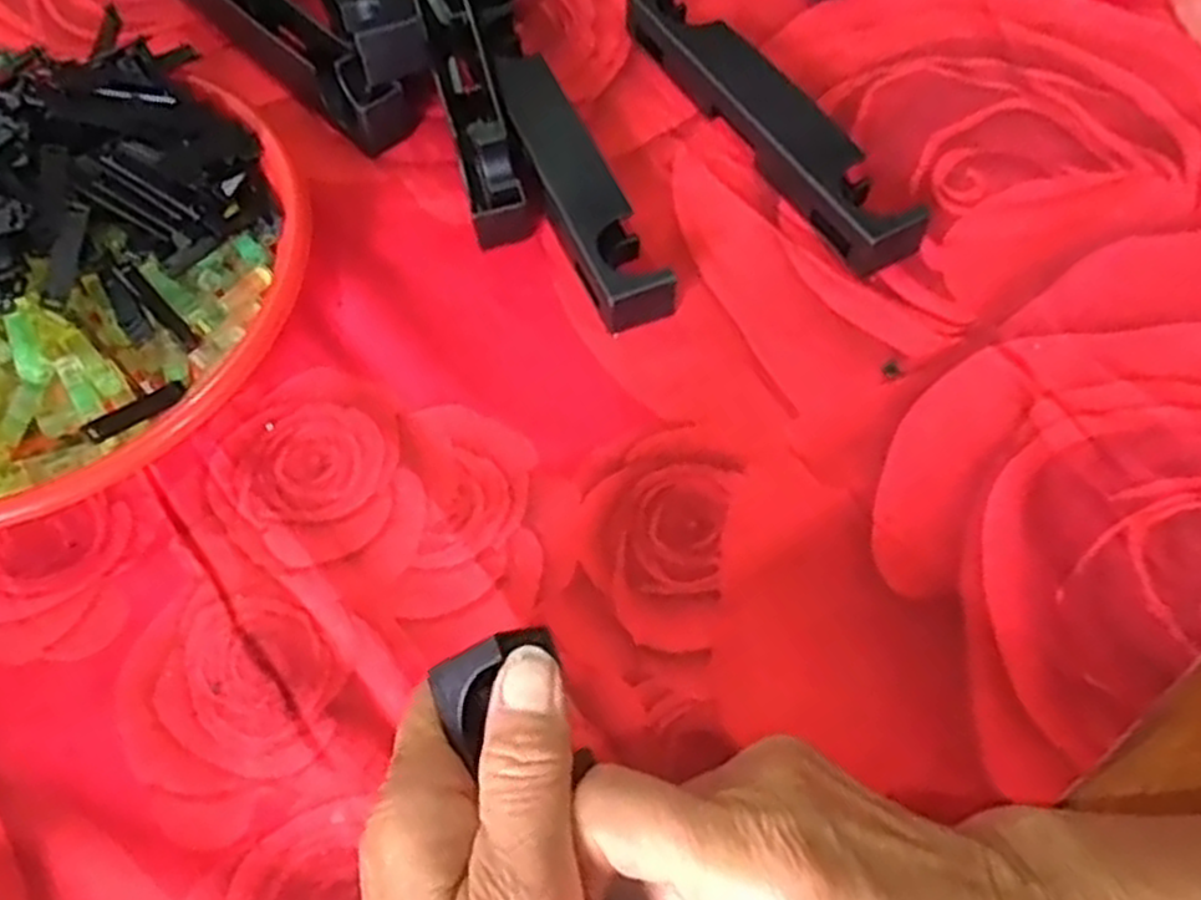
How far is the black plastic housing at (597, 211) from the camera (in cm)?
43.5
